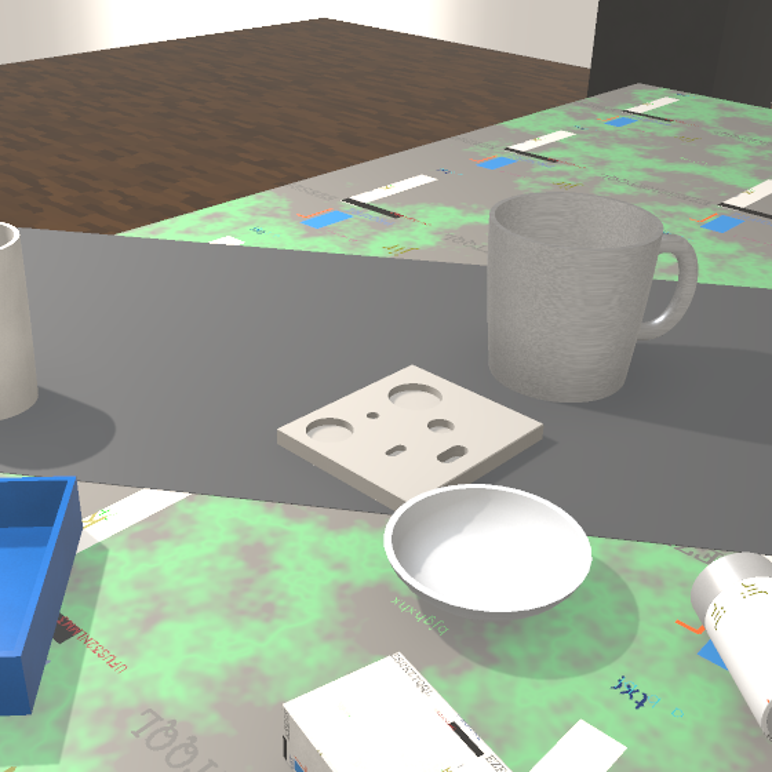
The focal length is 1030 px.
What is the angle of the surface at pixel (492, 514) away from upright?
Around 45°.

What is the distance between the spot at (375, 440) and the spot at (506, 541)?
Around 3 inches.

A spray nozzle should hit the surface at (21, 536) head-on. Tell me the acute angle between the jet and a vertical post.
Around 0°.

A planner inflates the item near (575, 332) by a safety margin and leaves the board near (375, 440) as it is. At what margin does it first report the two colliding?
Around 1 inch.

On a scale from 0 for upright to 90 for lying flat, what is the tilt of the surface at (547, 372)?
Around 6°.

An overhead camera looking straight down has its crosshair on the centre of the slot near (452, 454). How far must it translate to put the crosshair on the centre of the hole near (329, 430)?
Around 2 inches.

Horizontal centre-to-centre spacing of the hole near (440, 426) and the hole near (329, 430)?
Around 2 inches.

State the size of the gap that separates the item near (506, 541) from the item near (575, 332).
Around 4 inches.

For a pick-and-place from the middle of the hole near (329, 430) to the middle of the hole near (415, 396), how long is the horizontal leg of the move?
Around 2 inches.

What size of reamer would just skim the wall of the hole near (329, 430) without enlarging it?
Around 1 inch.

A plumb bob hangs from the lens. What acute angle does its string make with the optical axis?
Around 61°.

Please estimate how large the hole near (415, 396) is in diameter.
Around 1 inch.

